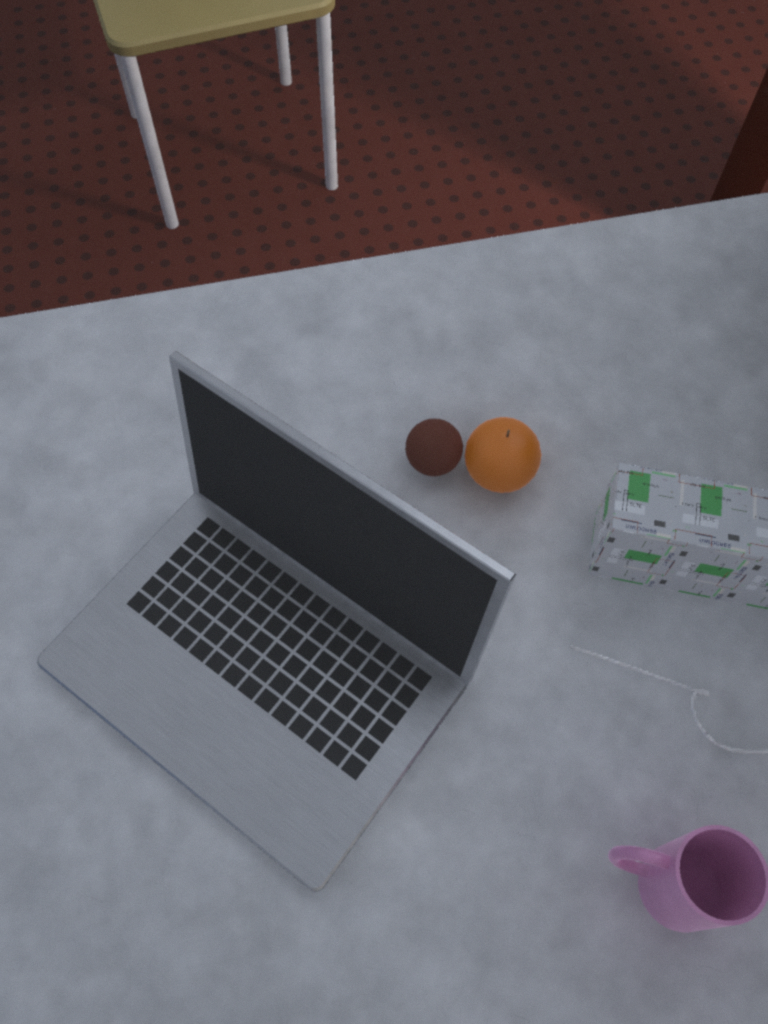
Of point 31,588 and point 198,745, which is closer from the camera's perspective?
point 198,745

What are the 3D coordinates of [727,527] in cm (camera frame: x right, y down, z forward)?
(29.3, 1.3, 77.8)

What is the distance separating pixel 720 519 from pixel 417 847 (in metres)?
0.376

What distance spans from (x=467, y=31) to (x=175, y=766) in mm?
2233

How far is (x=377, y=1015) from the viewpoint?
69.5 cm

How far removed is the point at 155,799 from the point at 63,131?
194.3cm

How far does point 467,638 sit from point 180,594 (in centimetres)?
27.5

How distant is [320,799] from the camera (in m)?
0.755

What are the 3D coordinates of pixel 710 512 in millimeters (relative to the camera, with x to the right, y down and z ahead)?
(281, 0, 784)

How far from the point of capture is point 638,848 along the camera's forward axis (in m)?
0.671

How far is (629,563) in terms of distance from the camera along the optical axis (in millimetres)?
825

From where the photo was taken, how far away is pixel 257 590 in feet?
2.751

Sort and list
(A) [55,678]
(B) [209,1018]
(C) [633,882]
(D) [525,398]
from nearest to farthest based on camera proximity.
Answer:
(B) [209,1018]
(C) [633,882]
(A) [55,678]
(D) [525,398]

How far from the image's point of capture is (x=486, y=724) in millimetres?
797

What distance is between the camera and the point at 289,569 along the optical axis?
33.45 inches

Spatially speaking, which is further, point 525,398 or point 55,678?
point 525,398

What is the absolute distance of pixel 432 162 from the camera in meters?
2.173
